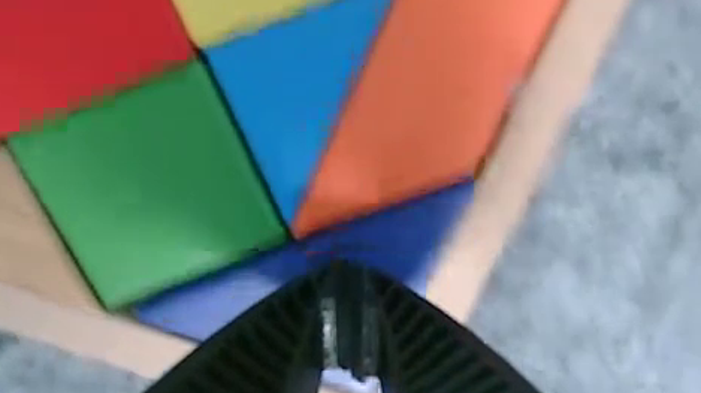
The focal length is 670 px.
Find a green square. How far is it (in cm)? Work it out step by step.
Pixel: (147, 184)
Opposite edges: (58, 228), (244, 147)
Size in the image = √((244 − 58)² + (228 − 147)²) = 203 px
Real size ≈ 3.5 cm
Distance from the camera = focal length × real size ÷ size in the image = 670 × 3.5 ÷ 203 = 11.6 cm
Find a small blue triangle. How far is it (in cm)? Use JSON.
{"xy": [286, 73], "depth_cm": 11.3}
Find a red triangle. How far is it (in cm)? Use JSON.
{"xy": [38, 9], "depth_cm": 10.7}
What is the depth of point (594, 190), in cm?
13.1
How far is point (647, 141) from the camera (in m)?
0.13
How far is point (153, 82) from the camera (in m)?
0.11
